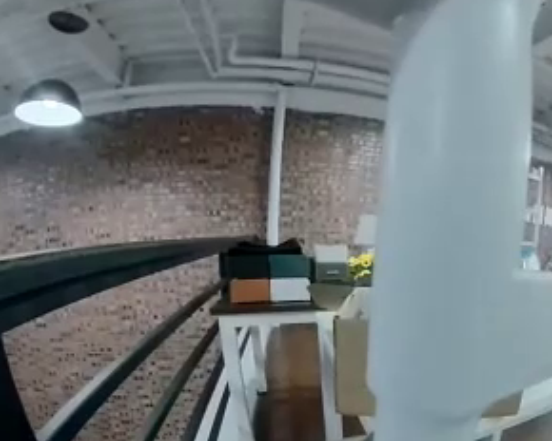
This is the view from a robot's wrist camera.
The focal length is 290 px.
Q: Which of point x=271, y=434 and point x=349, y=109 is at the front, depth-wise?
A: point x=271, y=434
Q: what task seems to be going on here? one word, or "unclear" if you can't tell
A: unclear
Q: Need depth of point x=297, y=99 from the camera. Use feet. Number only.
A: 10.9
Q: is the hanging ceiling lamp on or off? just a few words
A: it's switched on
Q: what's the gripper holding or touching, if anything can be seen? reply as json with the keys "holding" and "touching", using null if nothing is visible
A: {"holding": null, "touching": null}
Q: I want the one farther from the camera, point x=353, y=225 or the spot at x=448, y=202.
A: point x=353, y=225
